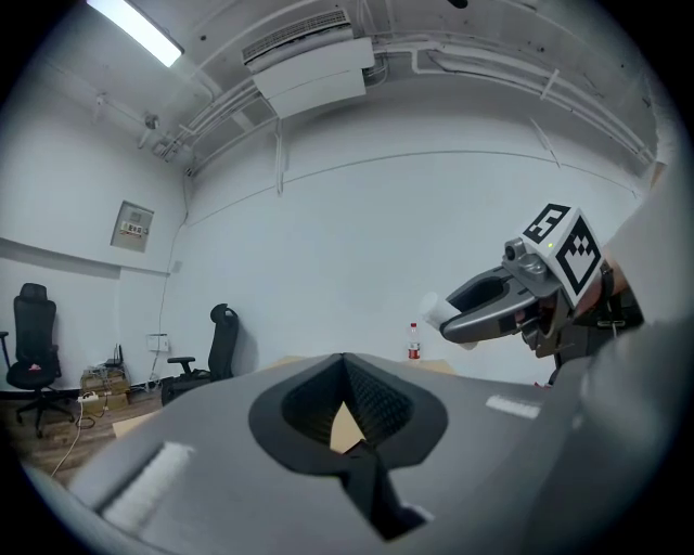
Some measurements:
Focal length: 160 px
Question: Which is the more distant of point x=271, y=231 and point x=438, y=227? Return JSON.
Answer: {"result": "point x=271, y=231"}

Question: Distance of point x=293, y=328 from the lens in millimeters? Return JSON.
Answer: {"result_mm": 1111}

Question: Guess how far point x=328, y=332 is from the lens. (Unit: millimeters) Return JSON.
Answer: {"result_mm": 1041}

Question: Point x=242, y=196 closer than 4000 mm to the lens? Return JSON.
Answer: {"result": true}

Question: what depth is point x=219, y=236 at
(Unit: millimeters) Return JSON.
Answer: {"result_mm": 1507}

